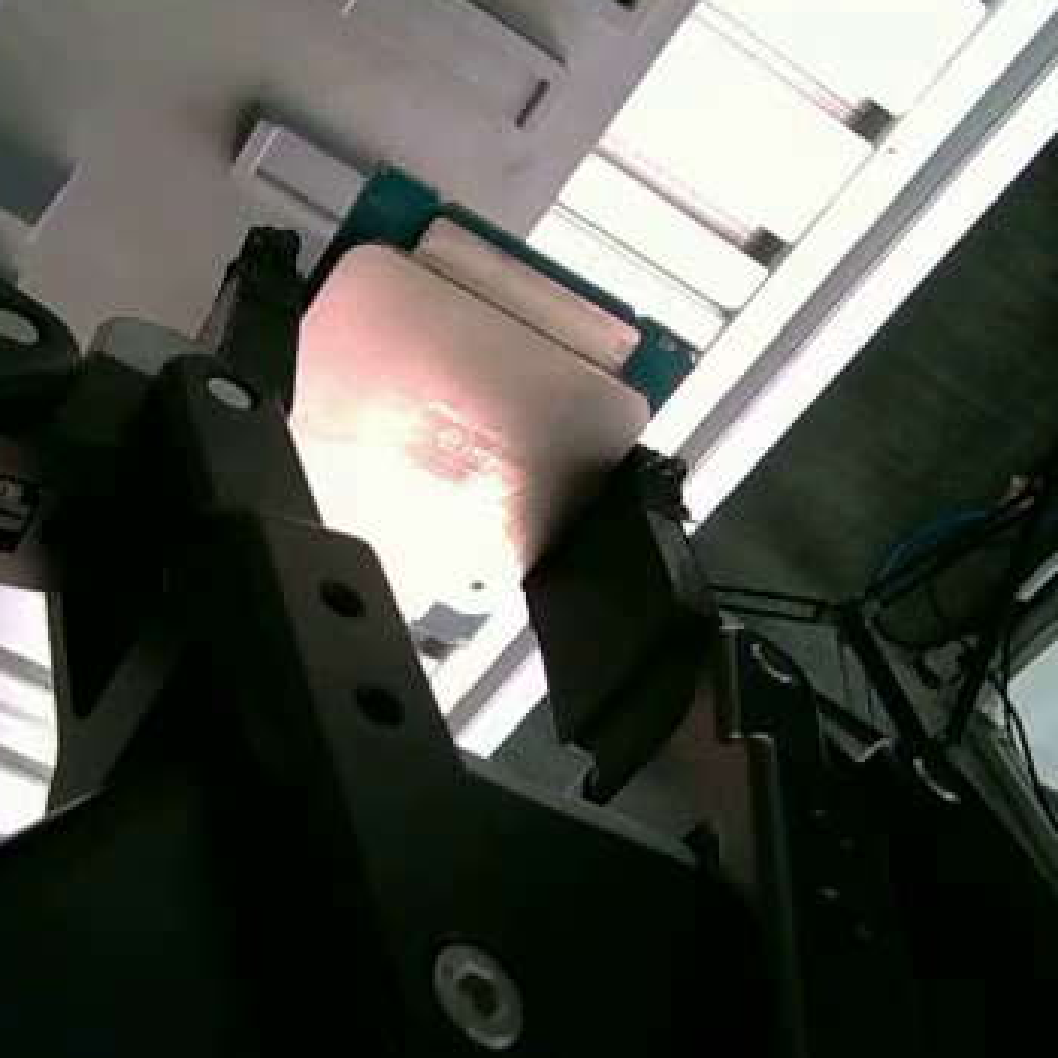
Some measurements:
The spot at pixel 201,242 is 0.0cm above the table.
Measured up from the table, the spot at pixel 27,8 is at 0.0cm.
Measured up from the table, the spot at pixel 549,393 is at 17.9cm.
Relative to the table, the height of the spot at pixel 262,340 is 18.9cm.
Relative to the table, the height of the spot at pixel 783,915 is 25.1cm.
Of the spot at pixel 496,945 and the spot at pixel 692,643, the spot at pixel 692,643 is lower.
